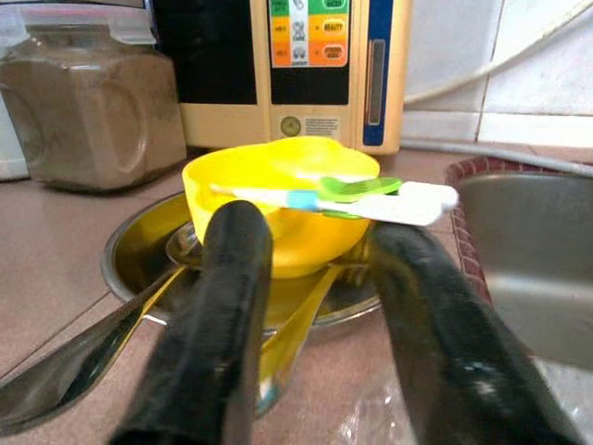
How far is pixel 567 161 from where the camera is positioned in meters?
0.382

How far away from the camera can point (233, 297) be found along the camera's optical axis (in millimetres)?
68

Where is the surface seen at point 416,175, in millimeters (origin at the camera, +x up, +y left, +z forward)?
(42, -113, 357)

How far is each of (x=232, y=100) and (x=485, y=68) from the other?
29.7cm

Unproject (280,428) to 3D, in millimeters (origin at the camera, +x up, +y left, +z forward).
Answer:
(-71, 6, 126)

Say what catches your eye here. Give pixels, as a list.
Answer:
- spoon [65, 365]

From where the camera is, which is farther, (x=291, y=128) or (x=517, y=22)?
(x=517, y=22)

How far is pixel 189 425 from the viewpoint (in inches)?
2.02

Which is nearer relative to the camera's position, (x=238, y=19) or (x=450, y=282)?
(x=450, y=282)

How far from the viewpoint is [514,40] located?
41.8 cm

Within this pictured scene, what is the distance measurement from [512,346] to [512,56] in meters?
0.462

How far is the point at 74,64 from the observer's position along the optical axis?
0.889 feet

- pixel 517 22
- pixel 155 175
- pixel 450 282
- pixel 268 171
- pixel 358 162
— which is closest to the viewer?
pixel 450 282

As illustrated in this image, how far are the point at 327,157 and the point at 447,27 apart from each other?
0.297 m

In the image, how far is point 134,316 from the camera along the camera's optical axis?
0.421 ft

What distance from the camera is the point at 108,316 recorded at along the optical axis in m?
0.124

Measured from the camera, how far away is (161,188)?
1.099 feet

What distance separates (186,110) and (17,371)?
0.918 ft
